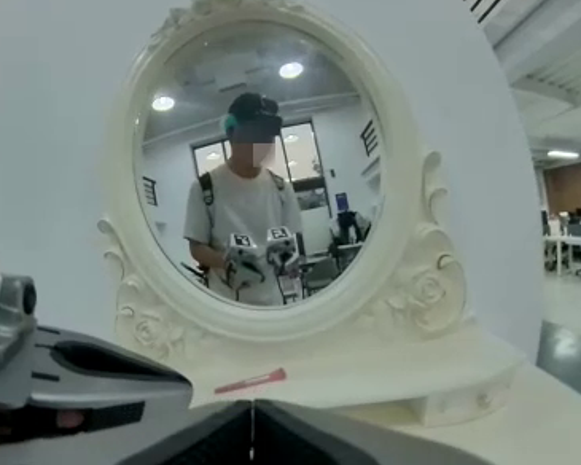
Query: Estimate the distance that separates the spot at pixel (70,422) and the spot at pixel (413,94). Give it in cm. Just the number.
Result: 58.7
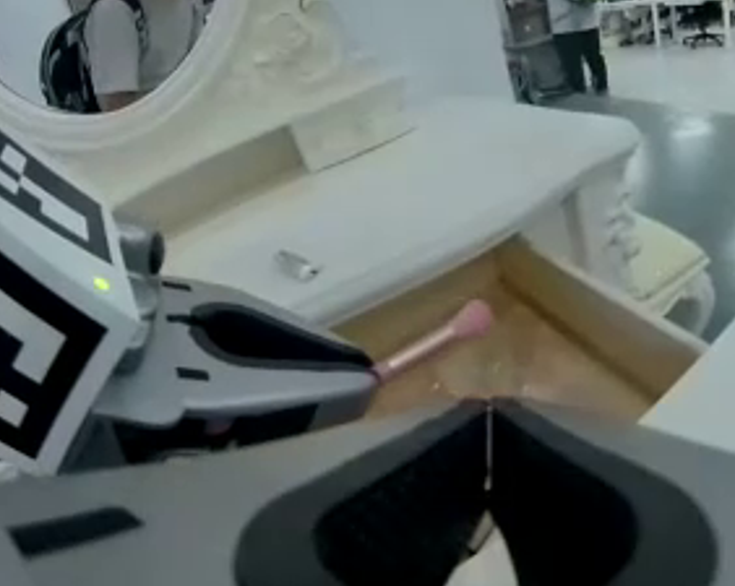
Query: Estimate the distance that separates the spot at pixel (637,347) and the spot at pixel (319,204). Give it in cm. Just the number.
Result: 34.4
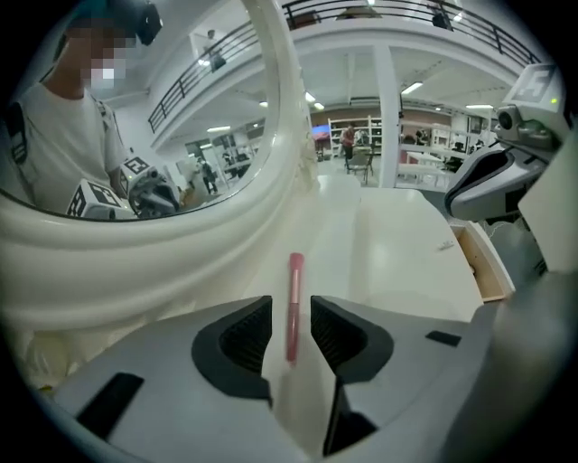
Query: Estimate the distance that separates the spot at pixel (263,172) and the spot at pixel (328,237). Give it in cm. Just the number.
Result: 13.8
